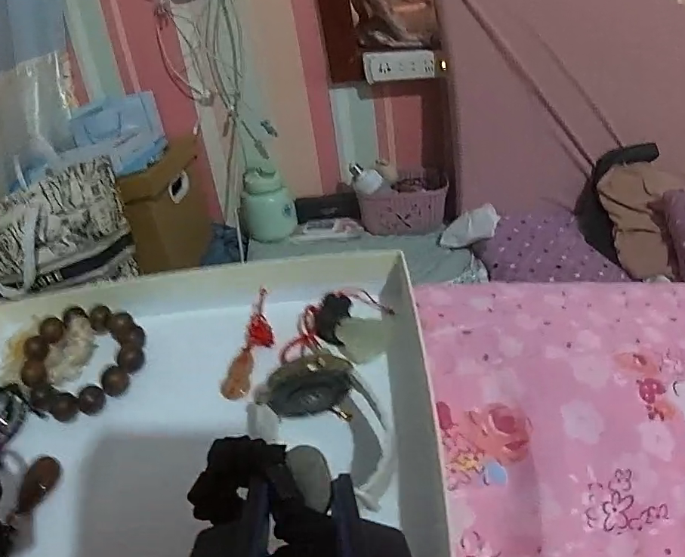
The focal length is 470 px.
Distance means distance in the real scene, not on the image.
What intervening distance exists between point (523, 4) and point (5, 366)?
0.987 metres

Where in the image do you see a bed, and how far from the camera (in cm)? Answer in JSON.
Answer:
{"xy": [637, 476], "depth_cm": 17.5}

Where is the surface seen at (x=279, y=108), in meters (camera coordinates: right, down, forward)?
(-0.126, -0.372, 0.956)

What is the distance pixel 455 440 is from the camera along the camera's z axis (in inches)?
8.44

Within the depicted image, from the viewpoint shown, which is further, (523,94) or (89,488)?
(523,94)

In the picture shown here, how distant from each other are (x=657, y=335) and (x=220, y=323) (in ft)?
0.959

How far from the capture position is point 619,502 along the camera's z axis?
16.8 centimetres

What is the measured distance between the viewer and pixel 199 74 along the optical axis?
907 millimetres

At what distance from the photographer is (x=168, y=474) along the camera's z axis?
0.685 feet

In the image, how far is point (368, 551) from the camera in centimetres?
7.9

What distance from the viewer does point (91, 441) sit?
0.751ft

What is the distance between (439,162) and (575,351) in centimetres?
85.5

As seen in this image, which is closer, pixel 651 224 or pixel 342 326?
pixel 342 326

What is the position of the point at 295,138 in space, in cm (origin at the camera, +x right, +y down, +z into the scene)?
(-9.7, -31.2, 99.8)

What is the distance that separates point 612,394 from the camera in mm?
217

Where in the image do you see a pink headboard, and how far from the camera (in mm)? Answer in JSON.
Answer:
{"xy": [637, 91], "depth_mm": 805}

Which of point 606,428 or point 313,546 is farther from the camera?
point 606,428

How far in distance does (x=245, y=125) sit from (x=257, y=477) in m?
0.953

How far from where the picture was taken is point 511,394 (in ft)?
0.750
